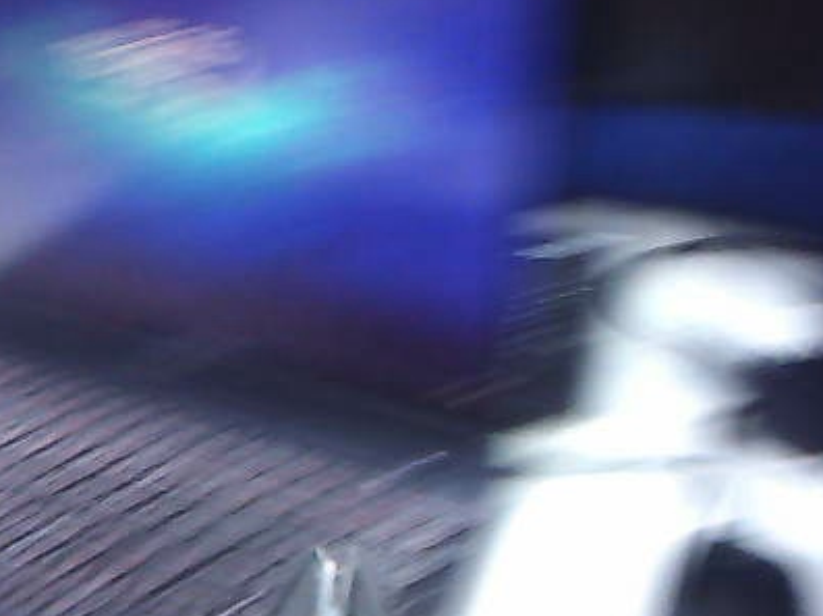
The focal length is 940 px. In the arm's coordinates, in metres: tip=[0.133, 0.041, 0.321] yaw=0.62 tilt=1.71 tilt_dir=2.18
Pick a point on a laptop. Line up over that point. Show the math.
Laptop: at (247, 148)
Where the gripper would land: below the picture
Error right in the picture ≈ -0.070 m
Error up in the picture ≈ 0.298 m
Picture right, in the arm's axes = (cos(yaw), sin(yaw)) = (cos(0.62), sin(0.62)) = (0.814, 0.581)
Picture up, in the arm's axes = (-sin(yaw), cos(yaw)) = (-0.581, 0.814)
Move = error right * picture right + error up * picture up = -0.070 * (0.814, 0.581) + 0.298 * (-0.581, 0.814) = (-0.230, 0.202) m
Goal = tip + move = (0.133, 0.041) + (-0.230, 0.202) = (-0.097, 0.243) m
Distance to move = sqrt((-0.230)^2 + 0.202^2) = 0.306 m
Already lined up (within 0.02 m)? 0.306 >= 0.02, so no
